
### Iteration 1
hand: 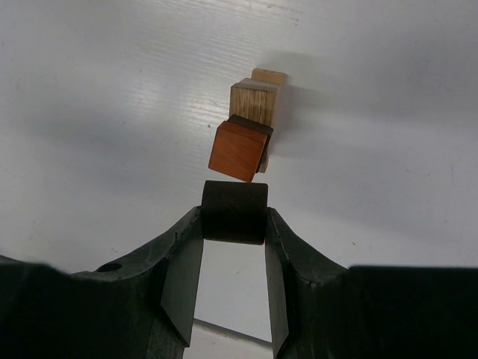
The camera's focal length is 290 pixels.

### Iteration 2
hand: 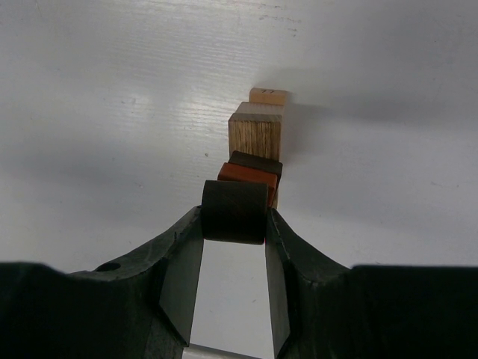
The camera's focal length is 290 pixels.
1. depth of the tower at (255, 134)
16.5 cm
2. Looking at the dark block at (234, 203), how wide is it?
3.1 cm
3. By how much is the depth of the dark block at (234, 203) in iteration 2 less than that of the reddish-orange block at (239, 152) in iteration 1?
4.2 cm
